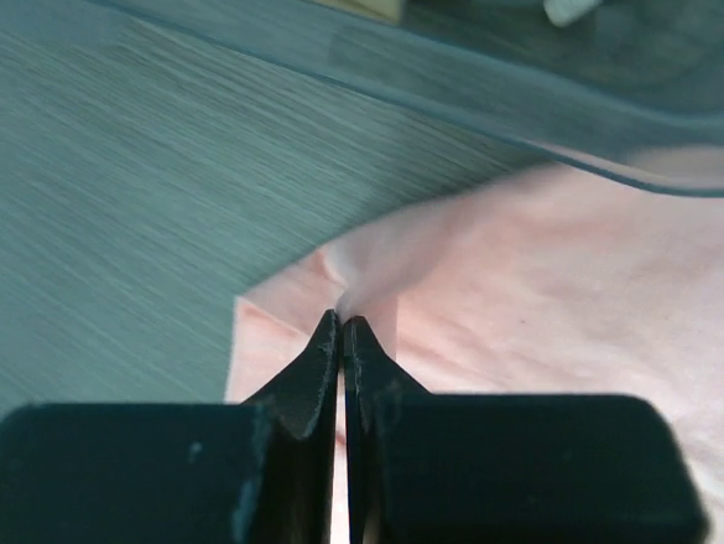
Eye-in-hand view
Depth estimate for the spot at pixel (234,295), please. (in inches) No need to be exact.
In this image, the depth of the spot at pixel (234,295) is roughly 9 inches.
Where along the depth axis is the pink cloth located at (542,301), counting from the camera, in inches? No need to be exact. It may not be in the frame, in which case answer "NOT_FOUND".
The picture puts the pink cloth located at (542,301) at a depth of 8 inches.
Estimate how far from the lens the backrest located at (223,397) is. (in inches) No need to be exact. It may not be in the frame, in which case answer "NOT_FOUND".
NOT_FOUND
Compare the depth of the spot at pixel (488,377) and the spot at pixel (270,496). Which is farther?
Comparing the spot at pixel (270,496) and the spot at pixel (488,377), the more distant object is the spot at pixel (488,377).
